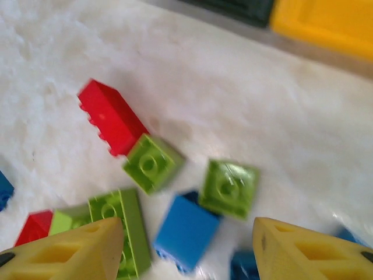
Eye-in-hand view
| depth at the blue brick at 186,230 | 5 inches. |
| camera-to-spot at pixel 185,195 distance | 6 inches. |
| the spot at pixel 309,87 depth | 6 inches. |
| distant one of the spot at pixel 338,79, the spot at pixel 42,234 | The spot at pixel 42,234. |
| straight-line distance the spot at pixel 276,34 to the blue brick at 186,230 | 6 inches. |
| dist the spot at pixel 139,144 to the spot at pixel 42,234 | 5 inches. |
